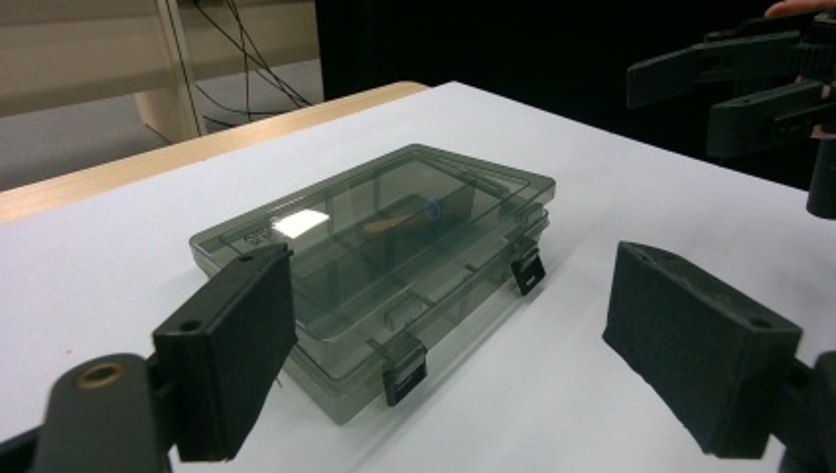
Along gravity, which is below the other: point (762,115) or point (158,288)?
point (158,288)
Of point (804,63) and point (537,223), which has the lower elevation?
point (537,223)
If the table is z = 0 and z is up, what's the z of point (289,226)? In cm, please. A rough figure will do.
3 cm
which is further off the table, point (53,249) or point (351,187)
point (351,187)
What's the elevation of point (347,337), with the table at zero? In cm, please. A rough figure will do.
6 cm
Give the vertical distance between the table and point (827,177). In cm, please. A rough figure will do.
11 cm
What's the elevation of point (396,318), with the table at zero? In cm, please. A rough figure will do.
5 cm
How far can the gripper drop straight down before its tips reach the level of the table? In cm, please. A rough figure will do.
13 cm
